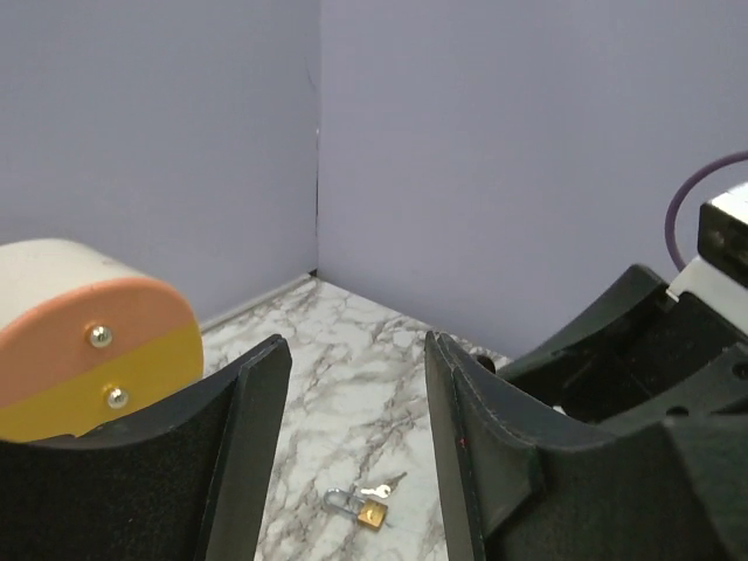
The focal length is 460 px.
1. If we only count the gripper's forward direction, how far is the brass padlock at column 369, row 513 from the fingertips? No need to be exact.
The brass padlock at column 369, row 513: 0.05 m.
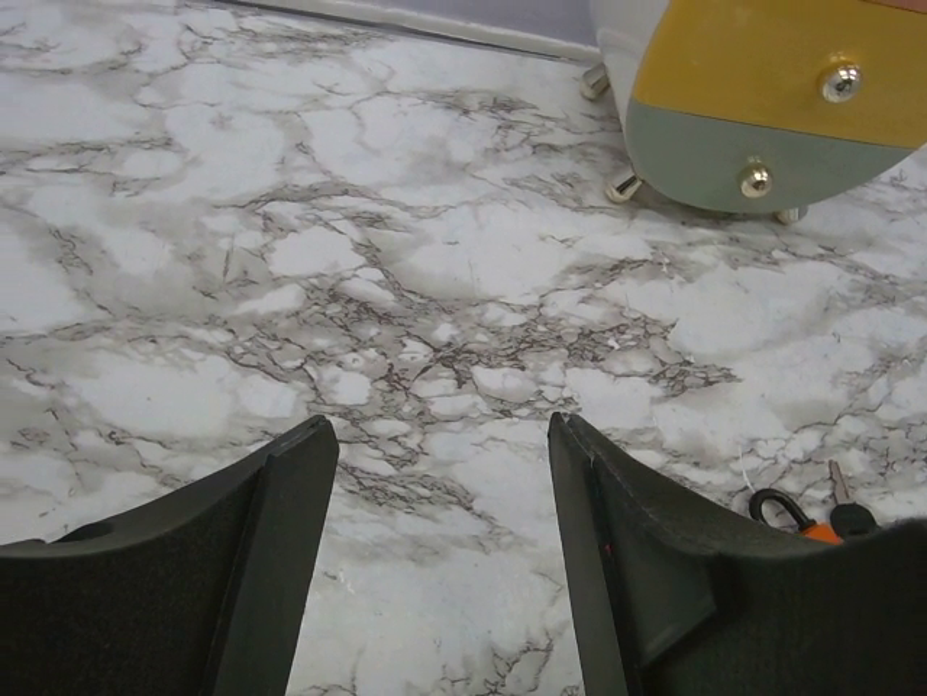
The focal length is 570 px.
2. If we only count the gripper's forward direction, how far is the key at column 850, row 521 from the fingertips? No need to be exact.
The key at column 850, row 521: 0.05 m.
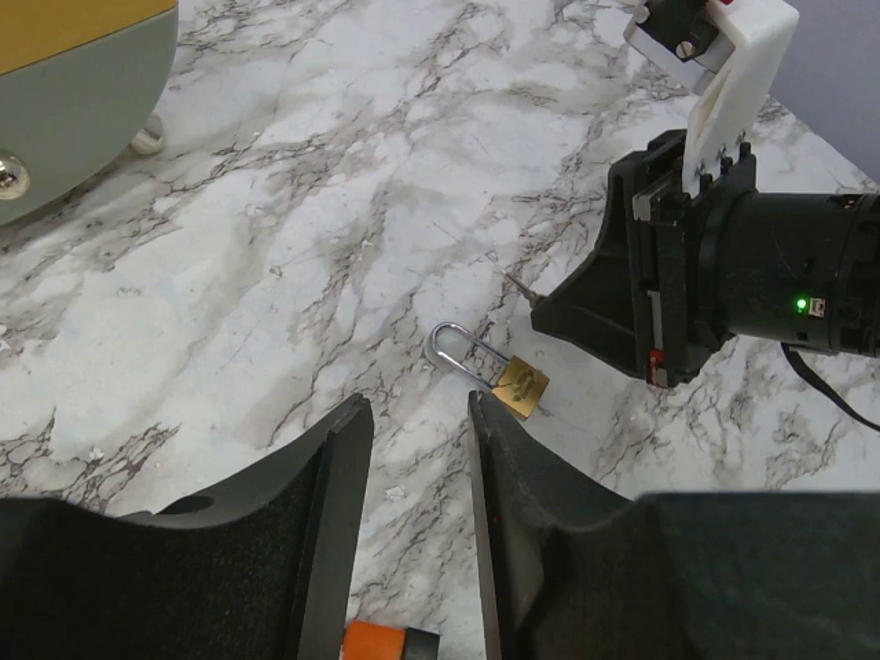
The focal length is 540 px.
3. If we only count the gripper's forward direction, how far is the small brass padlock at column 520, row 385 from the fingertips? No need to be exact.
The small brass padlock at column 520, row 385: 0.10 m.
